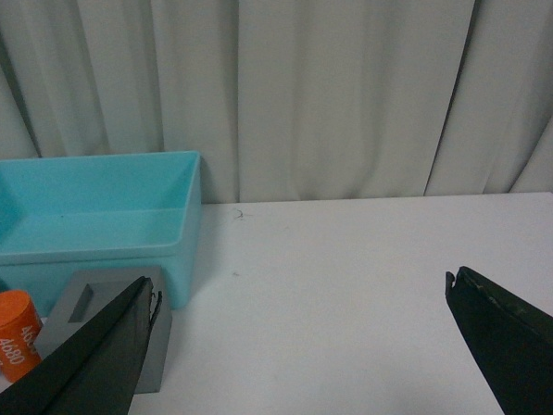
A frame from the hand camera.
side shift to align with the orange cylinder at x=6, y=321: Left: 226 mm.
remaining stroke from the gripper tips to the orange cylinder at x=6, y=321: 144 mm.
Wrist-cam up/down from the tool axis toward the orange cylinder at x=6, y=321: Down.
